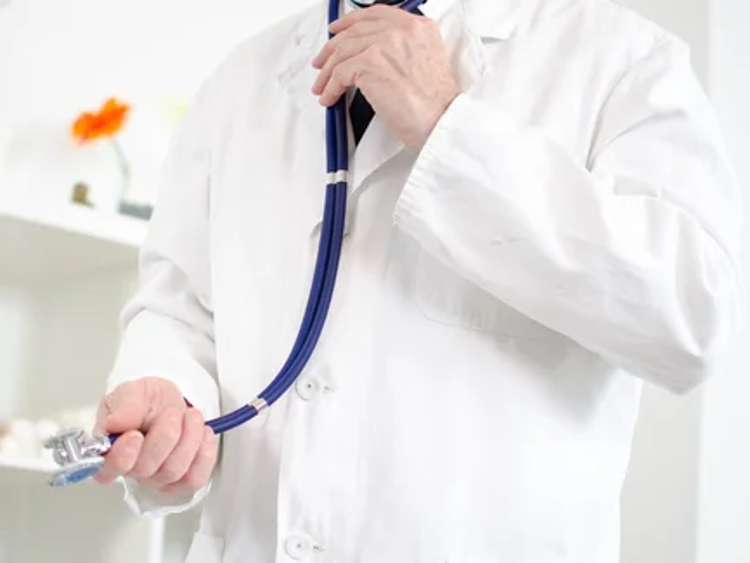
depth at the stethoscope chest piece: 2.10 meters
